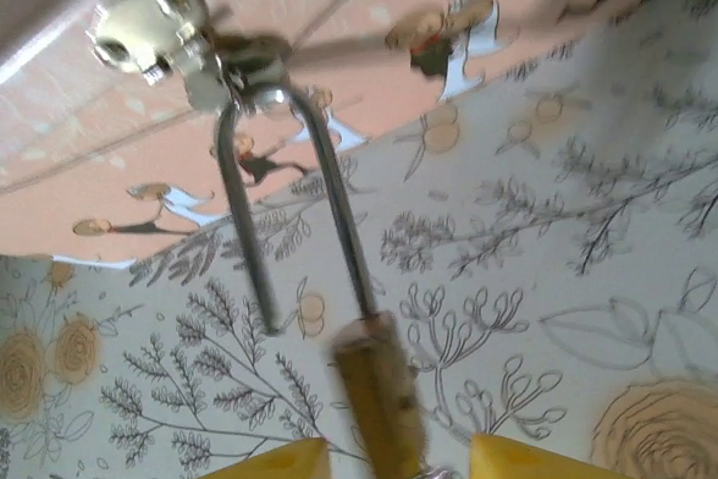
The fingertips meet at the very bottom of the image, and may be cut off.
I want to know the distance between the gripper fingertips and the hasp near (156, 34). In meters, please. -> Around 0.091m.
